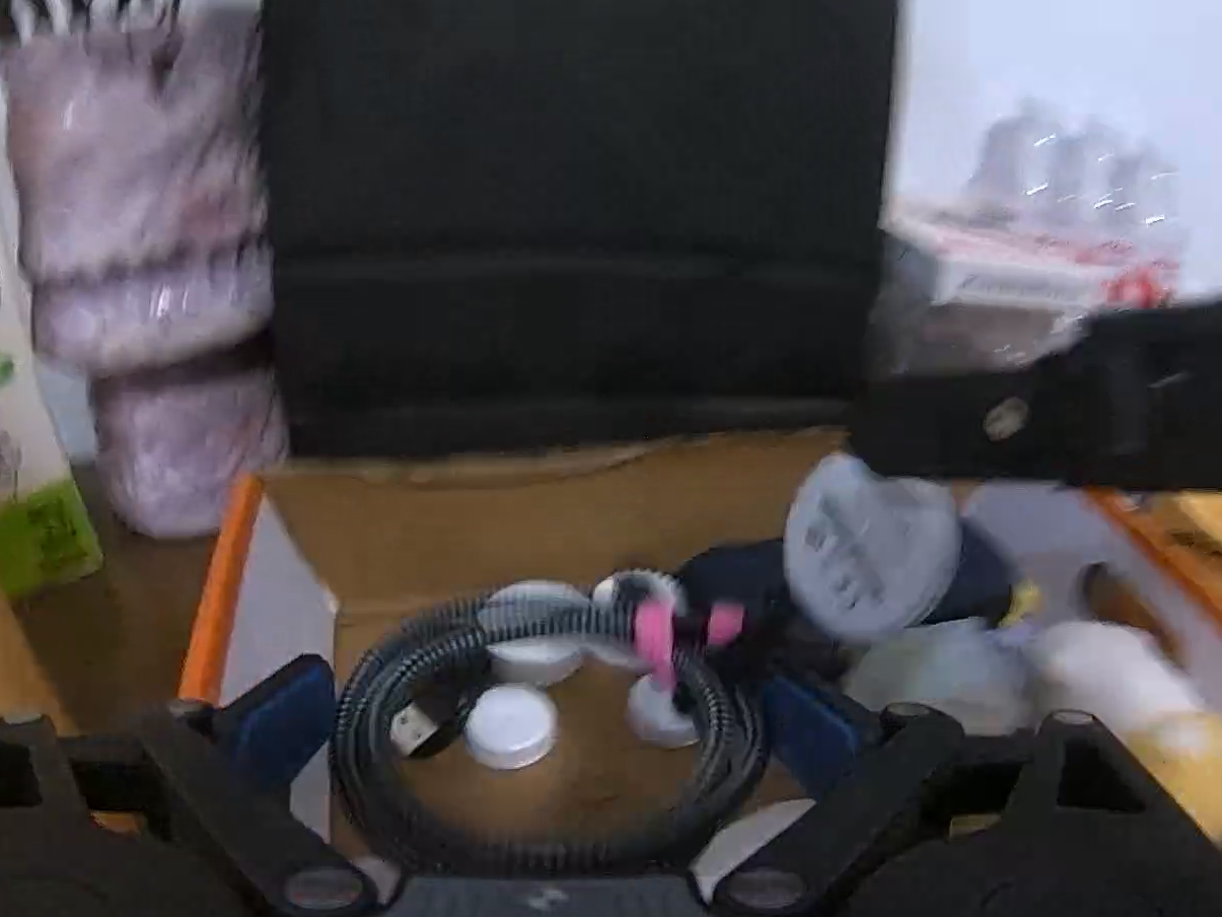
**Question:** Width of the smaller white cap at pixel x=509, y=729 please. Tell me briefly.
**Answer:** roughly 29 millimetres

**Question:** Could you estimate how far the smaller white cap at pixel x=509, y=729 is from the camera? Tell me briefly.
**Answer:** Around 229 millimetres.

